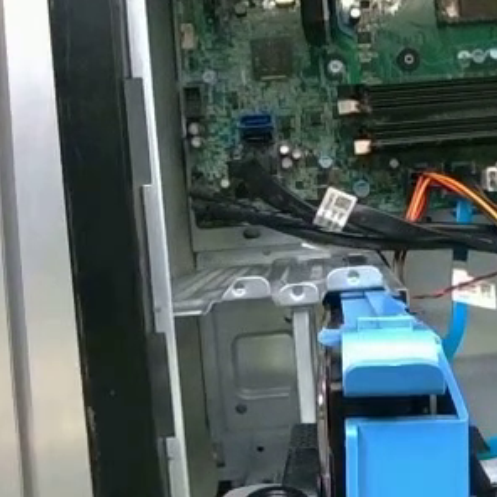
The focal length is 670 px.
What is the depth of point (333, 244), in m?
0.30
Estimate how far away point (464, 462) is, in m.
0.11
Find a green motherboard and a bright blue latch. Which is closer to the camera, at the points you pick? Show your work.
Green motherboard: at (363, 47), depth ~ 35.6 cm
Bright blue latch: at (407, 460), depth ~ 11.2 cm
Compare the depths: 11.2 < 35.6
Closer to the camera: bright blue latch
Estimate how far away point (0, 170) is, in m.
0.37
